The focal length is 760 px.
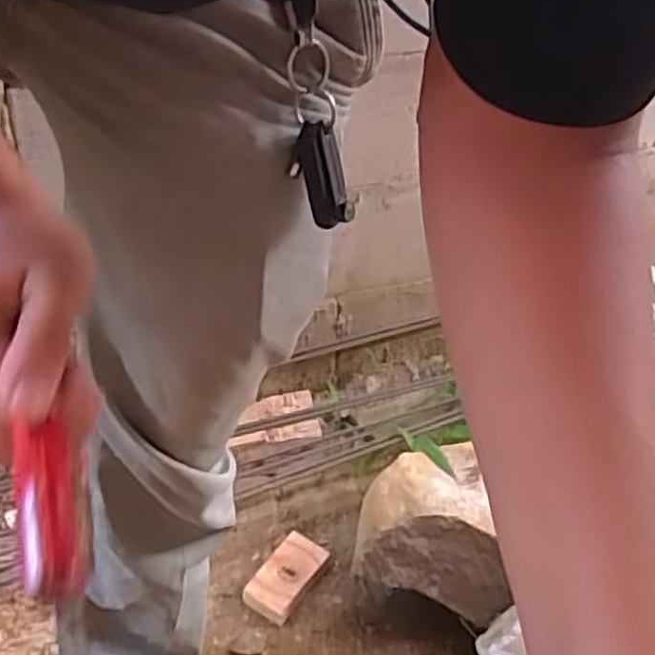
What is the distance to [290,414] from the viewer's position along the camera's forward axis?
1249 mm

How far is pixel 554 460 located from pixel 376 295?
1.042 meters

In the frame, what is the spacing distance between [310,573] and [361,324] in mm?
441

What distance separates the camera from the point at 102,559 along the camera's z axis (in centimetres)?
76.0

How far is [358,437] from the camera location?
1.286m

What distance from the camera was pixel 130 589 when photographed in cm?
75.3

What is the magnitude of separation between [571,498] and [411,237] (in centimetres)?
97.9

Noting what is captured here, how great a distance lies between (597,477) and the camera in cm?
27.8

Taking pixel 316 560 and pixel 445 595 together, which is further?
pixel 316 560

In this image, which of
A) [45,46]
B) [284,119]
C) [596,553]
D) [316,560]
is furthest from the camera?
[316,560]

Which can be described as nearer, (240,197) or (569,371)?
(569,371)

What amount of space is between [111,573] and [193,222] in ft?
1.407

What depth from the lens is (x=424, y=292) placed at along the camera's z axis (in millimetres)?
1335

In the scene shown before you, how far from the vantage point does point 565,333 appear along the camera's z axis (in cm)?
29.7

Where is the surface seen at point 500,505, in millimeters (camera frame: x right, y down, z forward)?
(68, 69, 304)

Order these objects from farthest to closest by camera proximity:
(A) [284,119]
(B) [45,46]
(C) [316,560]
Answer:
(C) [316,560] → (A) [284,119] → (B) [45,46]

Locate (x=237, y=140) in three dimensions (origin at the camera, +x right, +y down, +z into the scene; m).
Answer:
(-0.056, -0.117, 0.464)

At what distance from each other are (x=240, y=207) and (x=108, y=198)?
8.4cm

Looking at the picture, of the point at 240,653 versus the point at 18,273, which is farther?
the point at 240,653

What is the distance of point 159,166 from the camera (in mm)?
471

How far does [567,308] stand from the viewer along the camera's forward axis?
297 millimetres

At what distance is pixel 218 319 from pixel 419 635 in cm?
70.8

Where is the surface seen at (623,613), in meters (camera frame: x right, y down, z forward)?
(0.098, 0.094, 0.259)
